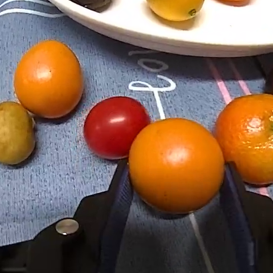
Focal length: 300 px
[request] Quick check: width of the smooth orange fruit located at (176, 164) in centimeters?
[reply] 3.6 cm
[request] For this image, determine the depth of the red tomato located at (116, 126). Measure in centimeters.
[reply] 12.0 cm
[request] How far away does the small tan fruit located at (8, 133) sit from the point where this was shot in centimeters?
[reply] 11.5 cm
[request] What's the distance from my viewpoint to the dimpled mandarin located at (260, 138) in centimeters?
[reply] 12.0 cm
